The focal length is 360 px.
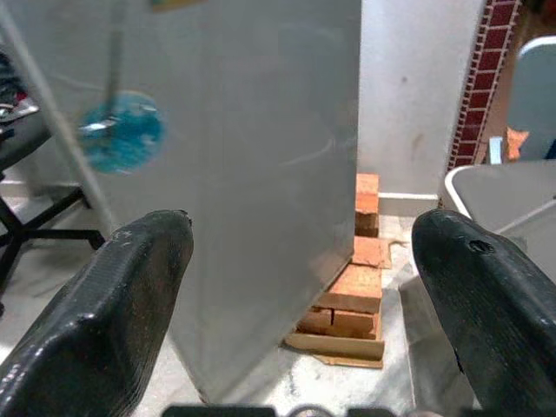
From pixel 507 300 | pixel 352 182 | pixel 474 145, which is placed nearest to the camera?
pixel 507 300

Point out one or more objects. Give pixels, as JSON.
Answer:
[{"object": "grey tub", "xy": [486, 182]}]

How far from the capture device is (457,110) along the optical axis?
925mm

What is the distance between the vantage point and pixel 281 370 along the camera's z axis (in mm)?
832

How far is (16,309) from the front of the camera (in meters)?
1.057

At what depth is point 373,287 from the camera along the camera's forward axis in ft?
2.558

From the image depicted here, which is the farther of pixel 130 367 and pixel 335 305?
pixel 335 305

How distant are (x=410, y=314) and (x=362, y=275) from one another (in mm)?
211

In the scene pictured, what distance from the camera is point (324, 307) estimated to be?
2.661 feet

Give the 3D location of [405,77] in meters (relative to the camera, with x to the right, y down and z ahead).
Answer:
(0.324, -0.343, 0.901)

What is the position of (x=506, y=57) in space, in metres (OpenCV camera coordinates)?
(0.532, -0.359, 0.814)

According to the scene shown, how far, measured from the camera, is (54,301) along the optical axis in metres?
0.062

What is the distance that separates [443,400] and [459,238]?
84.2cm

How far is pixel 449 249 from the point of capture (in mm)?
81

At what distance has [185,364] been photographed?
0.503 metres

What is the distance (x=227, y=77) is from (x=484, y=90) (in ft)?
2.518

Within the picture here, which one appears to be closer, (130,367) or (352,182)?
(130,367)

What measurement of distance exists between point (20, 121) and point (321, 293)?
0.975m
